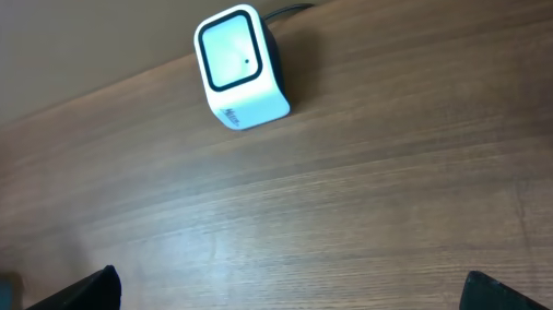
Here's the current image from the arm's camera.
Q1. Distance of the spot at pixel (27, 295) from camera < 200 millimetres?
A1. no

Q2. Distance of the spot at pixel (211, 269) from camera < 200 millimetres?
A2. no

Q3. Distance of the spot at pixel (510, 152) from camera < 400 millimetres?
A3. yes

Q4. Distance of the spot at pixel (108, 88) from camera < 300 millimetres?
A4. no

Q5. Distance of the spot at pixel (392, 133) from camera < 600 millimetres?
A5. yes

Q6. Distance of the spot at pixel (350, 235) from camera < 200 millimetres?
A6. no

